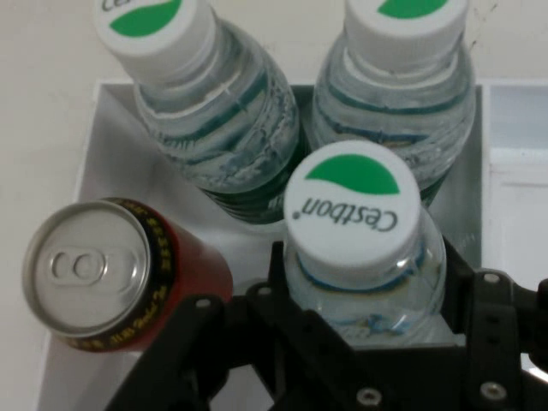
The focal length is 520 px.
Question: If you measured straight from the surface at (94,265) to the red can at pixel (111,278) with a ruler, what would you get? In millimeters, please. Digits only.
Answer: 9

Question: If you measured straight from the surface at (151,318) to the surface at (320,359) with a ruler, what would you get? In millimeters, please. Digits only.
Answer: 117

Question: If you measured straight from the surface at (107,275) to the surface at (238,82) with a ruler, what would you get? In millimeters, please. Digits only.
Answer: 92

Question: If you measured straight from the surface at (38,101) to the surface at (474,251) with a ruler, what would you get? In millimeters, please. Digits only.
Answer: 303

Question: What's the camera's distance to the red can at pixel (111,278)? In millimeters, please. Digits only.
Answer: 201

